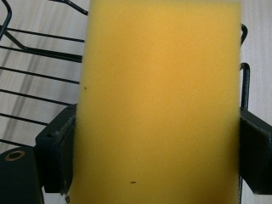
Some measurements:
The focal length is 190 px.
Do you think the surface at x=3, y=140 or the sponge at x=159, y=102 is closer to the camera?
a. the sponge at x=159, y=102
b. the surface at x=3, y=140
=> a
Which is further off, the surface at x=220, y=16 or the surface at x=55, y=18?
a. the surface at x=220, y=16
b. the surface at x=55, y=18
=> b
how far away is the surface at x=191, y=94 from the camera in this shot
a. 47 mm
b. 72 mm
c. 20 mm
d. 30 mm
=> b
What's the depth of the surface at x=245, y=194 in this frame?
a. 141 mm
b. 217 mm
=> a
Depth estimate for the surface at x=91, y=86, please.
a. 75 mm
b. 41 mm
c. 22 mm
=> a
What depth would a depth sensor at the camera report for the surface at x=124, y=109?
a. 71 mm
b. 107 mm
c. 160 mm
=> a
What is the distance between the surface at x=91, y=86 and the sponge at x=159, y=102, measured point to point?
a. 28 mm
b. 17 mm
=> a
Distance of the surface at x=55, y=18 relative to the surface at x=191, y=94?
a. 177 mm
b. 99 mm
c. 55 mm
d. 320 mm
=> a
